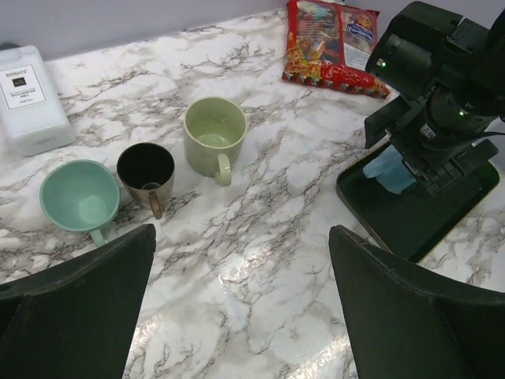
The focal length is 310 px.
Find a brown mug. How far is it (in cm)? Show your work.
Pixel: (146, 165)
Endpoints: (122, 152), (170, 192)
Apparent size = √((170 - 122)² + (192 - 152)²) = 62 px
Real size ≈ 7.5 cm
Depth = focal length × real size / apparent size = 310 × 7.5 / 62 = 37.5 cm
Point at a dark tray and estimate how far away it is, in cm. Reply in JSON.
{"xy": [407, 223], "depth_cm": 51.2}
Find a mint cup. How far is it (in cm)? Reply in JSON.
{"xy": [80, 193], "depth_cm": 41.2}
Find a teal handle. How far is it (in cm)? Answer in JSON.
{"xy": [97, 236], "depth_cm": 35.8}
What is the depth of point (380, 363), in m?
0.091
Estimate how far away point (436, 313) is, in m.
0.063
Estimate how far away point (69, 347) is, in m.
0.081
